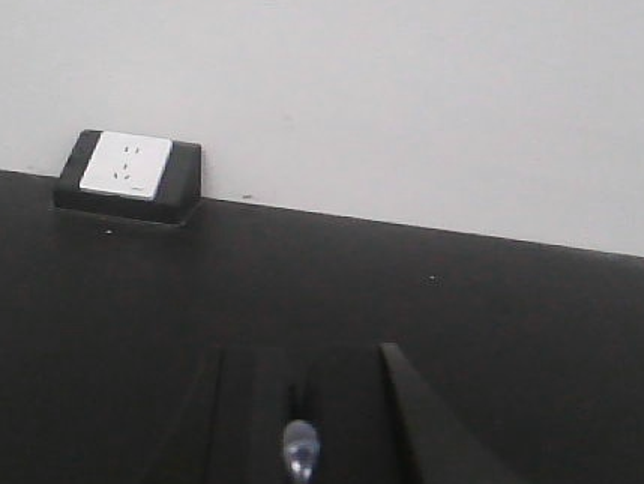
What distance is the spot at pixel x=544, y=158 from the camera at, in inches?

In camera coordinates, the spot at pixel x=544, y=158 has a depth of 32.3 in.

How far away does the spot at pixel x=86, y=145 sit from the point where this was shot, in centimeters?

The spot at pixel x=86, y=145 has a depth from the camera of 84.8 cm.

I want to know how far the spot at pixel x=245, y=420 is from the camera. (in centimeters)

Relative to the camera, the spot at pixel x=245, y=420 sits at a depth of 9.8 cm.

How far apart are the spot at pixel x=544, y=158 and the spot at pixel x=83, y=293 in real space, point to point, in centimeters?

The distance from the spot at pixel x=544, y=158 to the spot at pixel x=83, y=293 is 50.5 cm.

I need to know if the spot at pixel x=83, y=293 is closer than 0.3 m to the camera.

no

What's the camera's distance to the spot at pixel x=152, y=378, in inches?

The z-distance from the camera to the spot at pixel x=152, y=378 is 22.0 in.

